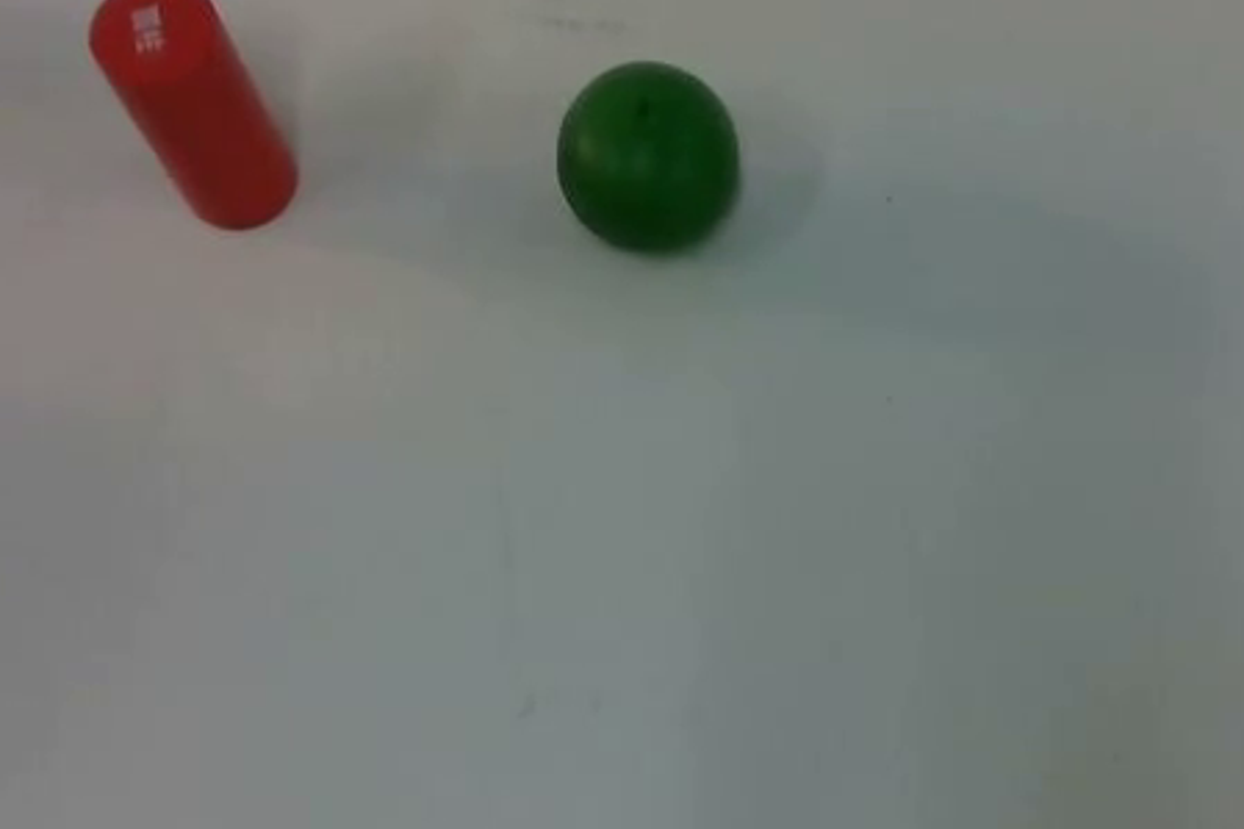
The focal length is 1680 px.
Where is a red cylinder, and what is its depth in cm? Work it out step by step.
Pixel: (164, 51)
Endpoints: (141, 132), (246, 76)
Span in pixels = √((246 − 141)² + (132 − 76)²) = 119 px
True span ≈ 2.7 cm
Depth = focal length × true span / span in pixels = 1680 × 2.7 / 119 = 38.1 cm
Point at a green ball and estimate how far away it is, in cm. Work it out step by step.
Pixel: (649, 148)
Endpoints: (648, 62), (648, 250)
Span in pixels = 250 − 62 = 188 px
True span ≈ 4.3 cm
Depth = focal length × true span / span in pixels = 1680 × 4.3 / 188 = 38.4 cm
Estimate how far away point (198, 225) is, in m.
0.435
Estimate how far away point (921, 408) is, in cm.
41.1
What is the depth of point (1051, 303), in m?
0.420
